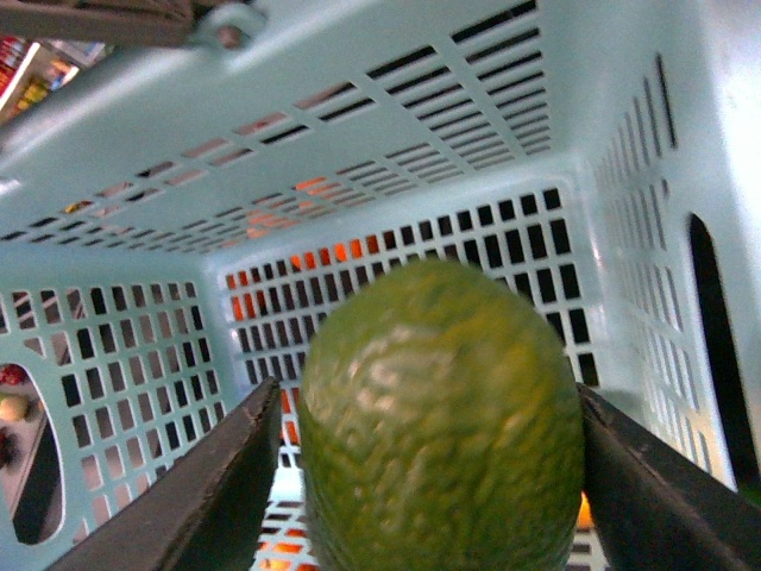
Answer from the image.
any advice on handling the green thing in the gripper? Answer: Hold it with a gentle, steady grip so it doesn't get bruised or slip out.
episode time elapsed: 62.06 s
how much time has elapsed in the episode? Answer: 62.06 s have elapsed in the episode.
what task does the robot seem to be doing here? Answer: moving a green item over a crate
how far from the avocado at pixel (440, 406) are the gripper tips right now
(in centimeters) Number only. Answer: 3
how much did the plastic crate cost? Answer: can't tell from the photo
